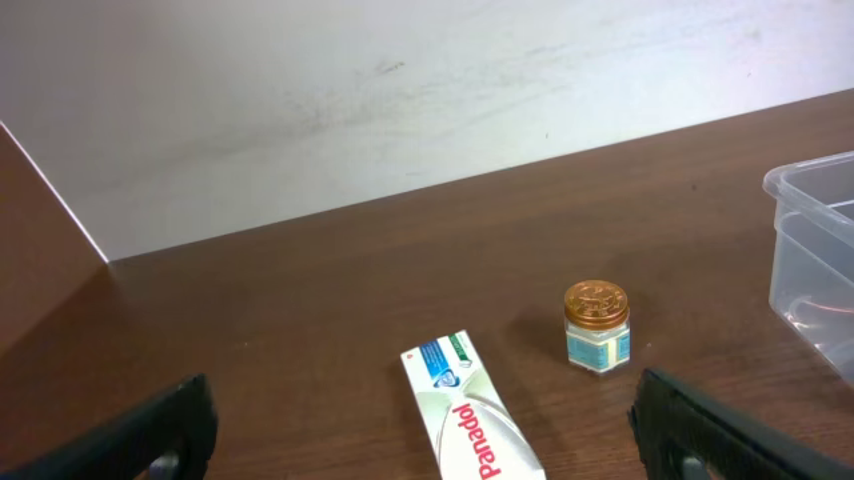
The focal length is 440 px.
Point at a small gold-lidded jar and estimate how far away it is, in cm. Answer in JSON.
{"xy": [594, 299], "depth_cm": 27.7}
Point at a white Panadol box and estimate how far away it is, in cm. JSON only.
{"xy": [482, 448], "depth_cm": 23.4}
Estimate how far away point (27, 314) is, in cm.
56.1
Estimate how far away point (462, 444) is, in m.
0.24
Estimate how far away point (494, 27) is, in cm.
53.6
